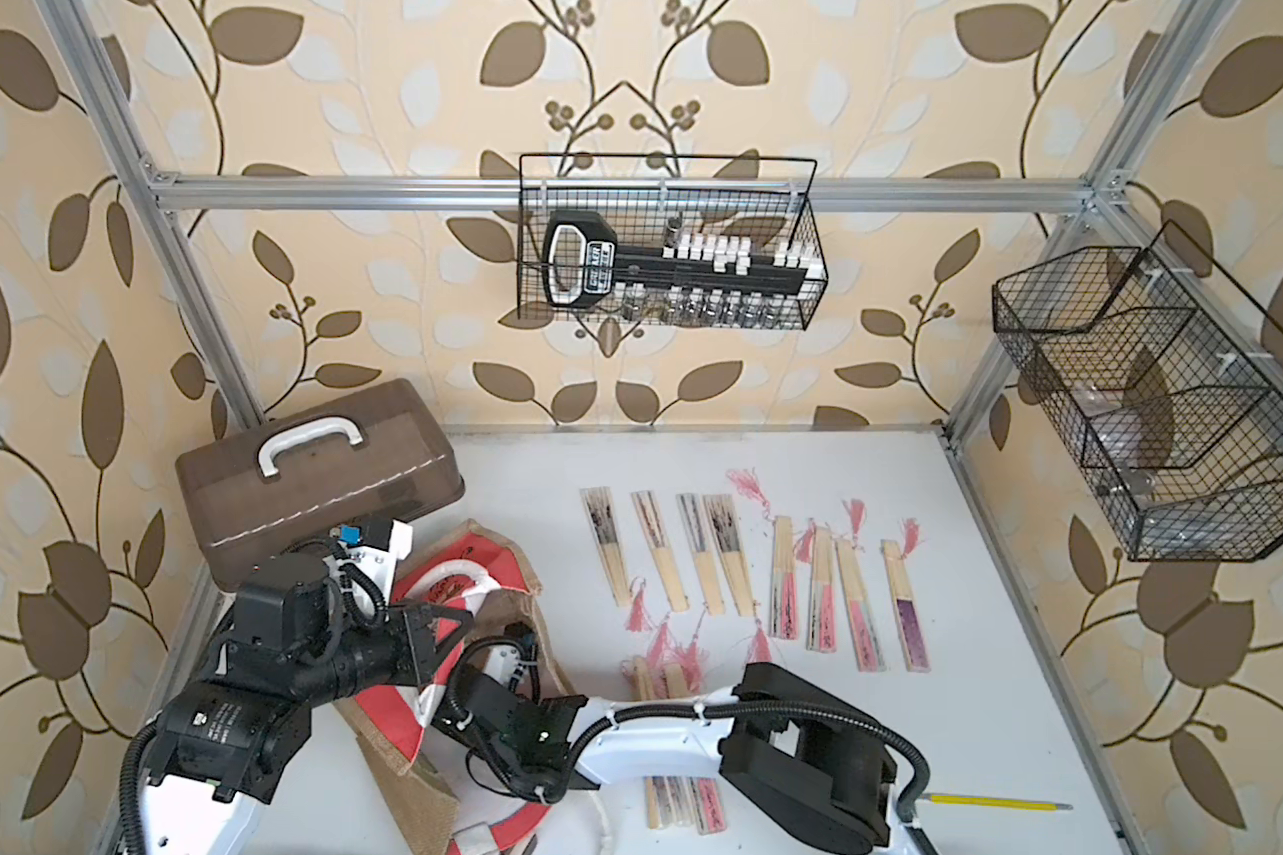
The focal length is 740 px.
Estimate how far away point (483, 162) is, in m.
0.92
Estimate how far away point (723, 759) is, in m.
0.52
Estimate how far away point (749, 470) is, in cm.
117.0
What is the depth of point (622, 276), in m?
0.86
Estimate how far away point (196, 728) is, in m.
0.48
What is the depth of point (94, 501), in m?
0.87
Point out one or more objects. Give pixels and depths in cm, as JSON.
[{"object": "folding fan black print", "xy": [596, 502], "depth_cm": 112.1}, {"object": "brown toolbox with white handle", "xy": [382, 457], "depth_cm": 91.0}, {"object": "black socket set holder", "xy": [585, 264], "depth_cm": 84.9}]
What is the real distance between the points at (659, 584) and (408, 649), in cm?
50.8
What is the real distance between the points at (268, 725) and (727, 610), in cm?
67.5
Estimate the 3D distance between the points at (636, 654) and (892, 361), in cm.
62.3
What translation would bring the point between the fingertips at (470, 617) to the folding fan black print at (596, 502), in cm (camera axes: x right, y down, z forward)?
13.9, -11.0, 42.5
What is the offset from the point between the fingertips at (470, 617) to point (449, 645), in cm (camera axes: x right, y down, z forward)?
-1.5, 2.1, -3.1
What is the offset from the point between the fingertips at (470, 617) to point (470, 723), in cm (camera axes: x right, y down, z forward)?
0.3, 9.2, -2.6
